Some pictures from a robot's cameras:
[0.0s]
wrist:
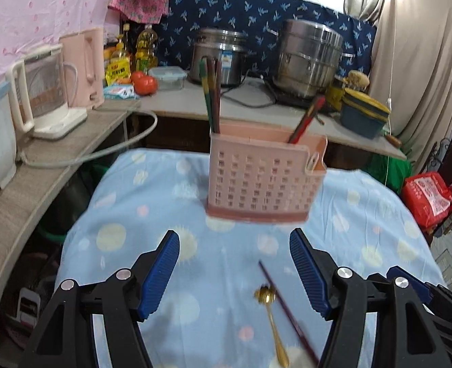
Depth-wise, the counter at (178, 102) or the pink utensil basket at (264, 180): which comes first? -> the pink utensil basket
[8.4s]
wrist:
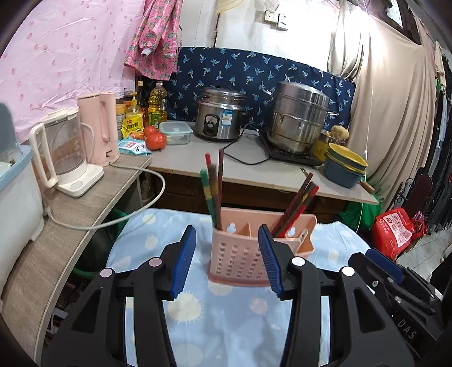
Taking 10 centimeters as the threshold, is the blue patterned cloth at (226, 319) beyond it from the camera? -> yes
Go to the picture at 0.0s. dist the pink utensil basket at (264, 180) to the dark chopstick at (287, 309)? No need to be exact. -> 19 centimeters
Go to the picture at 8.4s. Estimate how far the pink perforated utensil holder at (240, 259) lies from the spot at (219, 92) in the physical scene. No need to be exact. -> 72 centimeters
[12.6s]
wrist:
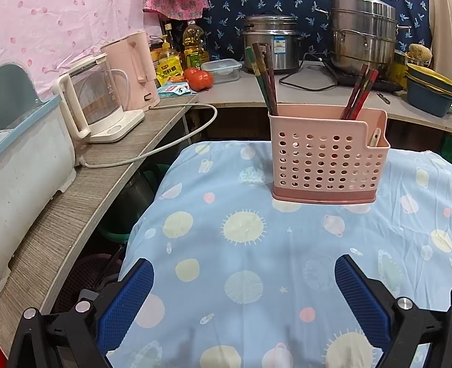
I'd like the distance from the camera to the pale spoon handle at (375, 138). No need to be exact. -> 30 centimeters
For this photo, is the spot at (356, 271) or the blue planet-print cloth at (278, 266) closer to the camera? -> the spot at (356, 271)
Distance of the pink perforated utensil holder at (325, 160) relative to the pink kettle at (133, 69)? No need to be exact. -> 55 centimeters
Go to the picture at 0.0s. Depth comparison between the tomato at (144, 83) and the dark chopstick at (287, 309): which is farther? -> the tomato
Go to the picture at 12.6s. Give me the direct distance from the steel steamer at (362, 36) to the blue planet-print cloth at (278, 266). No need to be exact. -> 78 centimeters
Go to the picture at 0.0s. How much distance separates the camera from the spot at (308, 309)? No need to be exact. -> 23 centimeters
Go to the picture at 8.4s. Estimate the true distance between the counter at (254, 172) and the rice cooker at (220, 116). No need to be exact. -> 32 centimeters
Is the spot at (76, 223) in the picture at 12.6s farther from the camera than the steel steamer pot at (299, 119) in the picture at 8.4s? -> no
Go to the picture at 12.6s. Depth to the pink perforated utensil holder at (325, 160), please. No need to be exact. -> 30 centimeters
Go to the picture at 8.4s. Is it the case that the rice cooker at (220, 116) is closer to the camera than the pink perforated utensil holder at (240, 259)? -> no
